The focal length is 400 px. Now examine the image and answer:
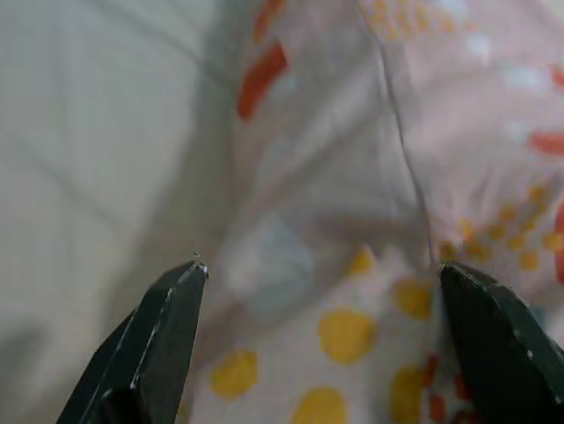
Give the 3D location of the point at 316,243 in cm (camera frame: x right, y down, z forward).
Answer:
(1.1, 1.0, 13.4)

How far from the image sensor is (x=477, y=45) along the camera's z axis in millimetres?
181

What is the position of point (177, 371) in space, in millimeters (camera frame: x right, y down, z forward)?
(-22, 35, 88)

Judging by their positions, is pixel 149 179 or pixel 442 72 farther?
pixel 149 179

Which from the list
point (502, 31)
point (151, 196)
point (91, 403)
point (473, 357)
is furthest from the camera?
point (151, 196)

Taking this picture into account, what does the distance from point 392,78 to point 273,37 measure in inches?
5.13

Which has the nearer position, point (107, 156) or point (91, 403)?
point (91, 403)

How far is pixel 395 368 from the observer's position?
0.10 meters

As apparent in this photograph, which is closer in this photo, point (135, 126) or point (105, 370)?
point (105, 370)

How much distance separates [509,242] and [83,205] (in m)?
0.21

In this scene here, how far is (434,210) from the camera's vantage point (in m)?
0.12

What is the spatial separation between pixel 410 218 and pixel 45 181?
19.7 cm

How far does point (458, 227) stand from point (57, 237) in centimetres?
19.0

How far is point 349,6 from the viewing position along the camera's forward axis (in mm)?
219

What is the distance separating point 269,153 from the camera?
18.9 cm

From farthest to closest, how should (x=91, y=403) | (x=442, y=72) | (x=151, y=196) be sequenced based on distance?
1. (x=151, y=196)
2. (x=442, y=72)
3. (x=91, y=403)

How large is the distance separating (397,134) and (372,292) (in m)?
0.06

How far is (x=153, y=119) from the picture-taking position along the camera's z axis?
0.28 meters

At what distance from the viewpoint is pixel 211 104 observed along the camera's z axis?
308 millimetres

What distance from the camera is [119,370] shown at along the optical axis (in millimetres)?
71

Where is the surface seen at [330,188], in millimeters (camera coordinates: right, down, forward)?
(17, -8, 138)

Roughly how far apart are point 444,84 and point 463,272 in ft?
0.29

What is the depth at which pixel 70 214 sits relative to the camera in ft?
0.72
